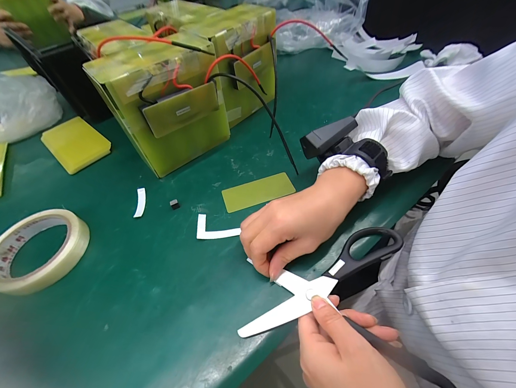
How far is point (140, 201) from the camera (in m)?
0.297
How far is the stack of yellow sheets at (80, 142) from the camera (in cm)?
38.7
